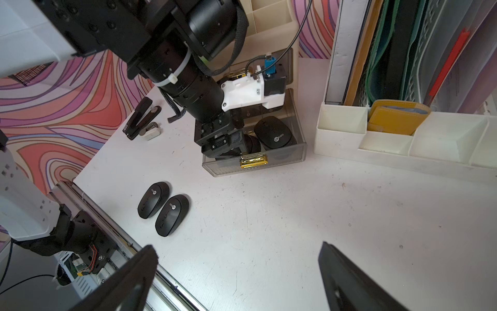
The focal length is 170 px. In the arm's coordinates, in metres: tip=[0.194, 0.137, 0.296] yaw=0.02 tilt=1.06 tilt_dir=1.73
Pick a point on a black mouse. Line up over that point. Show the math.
Black mouse: pixel (156, 196)
Spot straight below the gripper: (277, 271)
Error right in the picture ≈ -0.300 m
Error up in the picture ≈ 0.155 m
Picture right, in the arm's axes = (cos(yaw), sin(yaw)) = (cos(0.02), sin(0.02)) = (1.000, 0.020)
Picture up, in the arm's axes = (-sin(yaw), cos(yaw)) = (-0.020, 1.000)
Move = error right × picture right + error up × picture up = -0.300 × (1.000, 0.020) + 0.155 × (-0.020, 1.000) = (-0.303, 0.149) m
Goal = tip + move = (0.194, 0.137) + (-0.303, 0.149) = (-0.109, 0.286) m
Distance to move = √((-0.303)² + 0.149²) = 0.338 m
Lined up already (within 0.02 m)? 0.338 ≥ 0.02, so no
